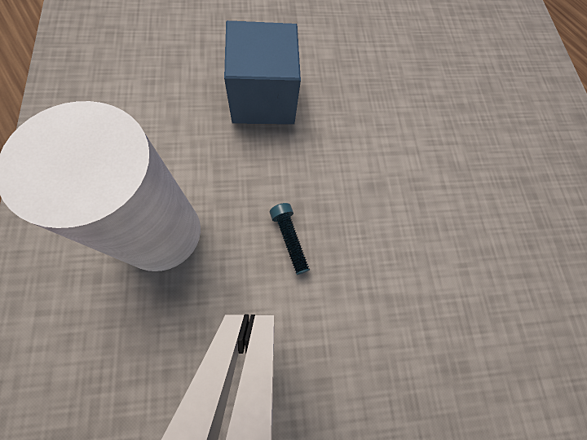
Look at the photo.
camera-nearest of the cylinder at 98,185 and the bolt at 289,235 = The cylinder
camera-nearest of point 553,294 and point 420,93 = Point 553,294
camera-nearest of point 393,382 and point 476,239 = Point 393,382
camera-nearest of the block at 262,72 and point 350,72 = The block at 262,72
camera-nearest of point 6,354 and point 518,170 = Point 6,354
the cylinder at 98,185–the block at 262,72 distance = 0.10 m
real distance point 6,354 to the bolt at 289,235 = 0.14 m
